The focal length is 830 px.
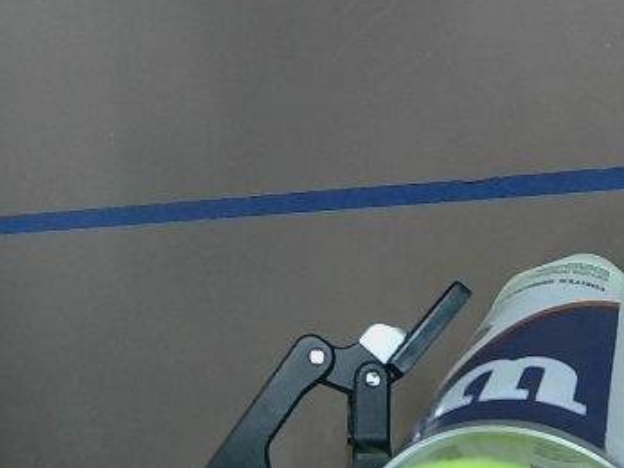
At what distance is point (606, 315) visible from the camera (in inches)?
9.97

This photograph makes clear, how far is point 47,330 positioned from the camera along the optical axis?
47.6cm

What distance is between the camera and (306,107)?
1.309 feet

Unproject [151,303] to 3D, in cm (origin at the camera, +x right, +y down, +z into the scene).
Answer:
(-8.3, 3.6, 44.9)

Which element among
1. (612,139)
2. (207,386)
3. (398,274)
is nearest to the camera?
(612,139)

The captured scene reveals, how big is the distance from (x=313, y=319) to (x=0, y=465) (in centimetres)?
21.6

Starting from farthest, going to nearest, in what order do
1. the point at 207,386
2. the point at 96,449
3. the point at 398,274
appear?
the point at 96,449 → the point at 207,386 → the point at 398,274

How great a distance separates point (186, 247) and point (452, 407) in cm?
25.5

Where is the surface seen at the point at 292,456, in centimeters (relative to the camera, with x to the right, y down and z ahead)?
(-0.9, 11.2, 43.4)

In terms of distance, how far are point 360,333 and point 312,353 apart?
138 mm

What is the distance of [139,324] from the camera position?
454 mm

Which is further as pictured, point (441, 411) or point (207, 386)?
point (207, 386)

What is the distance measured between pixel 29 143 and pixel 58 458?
0.17m

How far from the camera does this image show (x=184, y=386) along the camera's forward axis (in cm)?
45.0

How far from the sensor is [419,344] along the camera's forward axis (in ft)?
0.93

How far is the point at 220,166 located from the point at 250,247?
43 mm

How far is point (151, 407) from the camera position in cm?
46.0

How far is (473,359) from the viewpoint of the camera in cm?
23.7

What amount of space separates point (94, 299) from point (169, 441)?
86 millimetres

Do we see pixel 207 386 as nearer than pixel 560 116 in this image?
No

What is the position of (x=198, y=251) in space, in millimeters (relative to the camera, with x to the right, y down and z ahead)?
(-57, 8, 434)

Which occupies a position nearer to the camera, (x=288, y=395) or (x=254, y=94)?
(x=288, y=395)

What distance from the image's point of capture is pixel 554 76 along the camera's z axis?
13.93 inches
